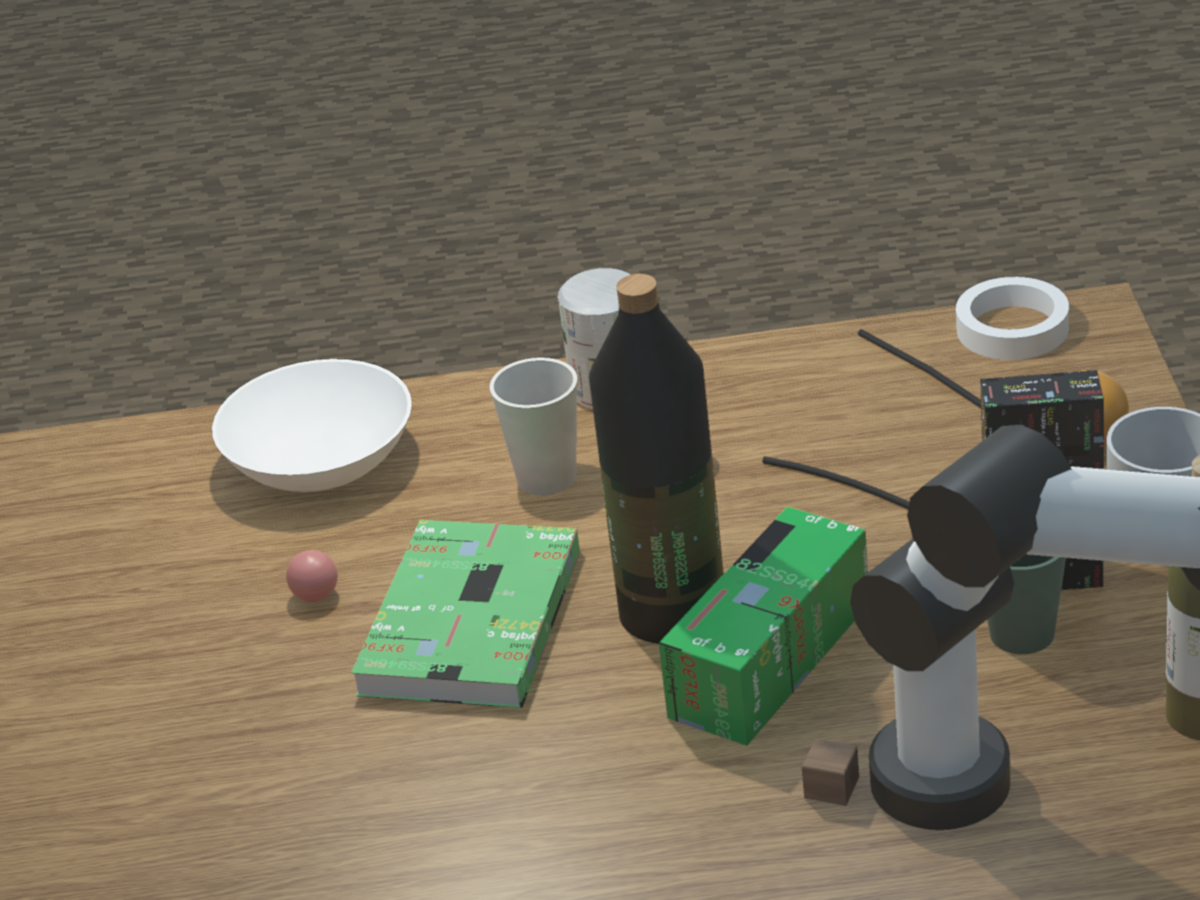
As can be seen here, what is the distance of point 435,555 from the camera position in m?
2.292

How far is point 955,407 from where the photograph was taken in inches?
95.73

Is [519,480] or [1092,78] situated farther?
[1092,78]

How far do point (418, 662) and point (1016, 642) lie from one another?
1.534ft

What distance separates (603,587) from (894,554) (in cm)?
40.7

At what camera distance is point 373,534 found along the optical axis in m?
2.367

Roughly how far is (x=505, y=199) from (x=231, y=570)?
234.6 centimetres

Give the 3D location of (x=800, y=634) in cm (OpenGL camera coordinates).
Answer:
(15.4, -14.2, -212.5)

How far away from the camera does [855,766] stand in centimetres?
203.9

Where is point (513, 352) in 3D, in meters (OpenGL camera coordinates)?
(-0.133, 0.149, -4.241)

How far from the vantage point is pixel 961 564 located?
1827 millimetres

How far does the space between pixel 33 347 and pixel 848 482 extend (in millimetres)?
2339

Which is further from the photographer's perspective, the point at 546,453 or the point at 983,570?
the point at 546,453

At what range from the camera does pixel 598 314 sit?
7.933ft

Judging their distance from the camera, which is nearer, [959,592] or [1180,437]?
[959,592]

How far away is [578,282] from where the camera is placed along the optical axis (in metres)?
2.457

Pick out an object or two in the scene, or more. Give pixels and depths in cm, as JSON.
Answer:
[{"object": "ball", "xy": [311, 576], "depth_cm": 227.1}, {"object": "bottle", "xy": [654, 464], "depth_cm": 210.3}]

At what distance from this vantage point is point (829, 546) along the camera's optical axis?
216.3 cm
